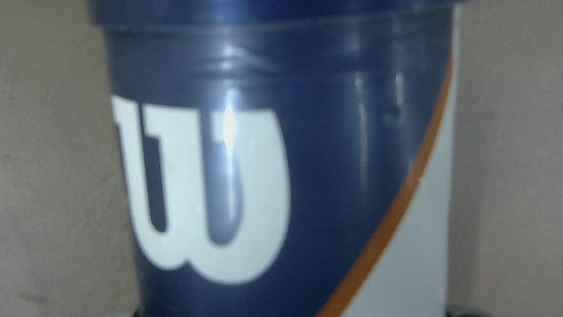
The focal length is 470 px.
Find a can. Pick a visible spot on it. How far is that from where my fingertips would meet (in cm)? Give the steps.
Where the fingertips would meet: at (281, 277), depth ≈ 16.0 cm
Can: at (283, 73), depth ≈ 9.6 cm
Forward = object depth - fingertip depth = 9.6 - 16.0 = -6.4 cm
Right of the fingertips ≈ -0.5 cm
Down from the fingertips ≈ -6.5 cm
Distance = sqrt(forward^2 + right^2 + down^2) = sqrt((-6.4)^2 + (-0.5)^2 + (-6.5)^2) = 9.1 cm
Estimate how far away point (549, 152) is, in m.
0.157
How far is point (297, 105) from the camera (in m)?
0.097
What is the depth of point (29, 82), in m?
0.142
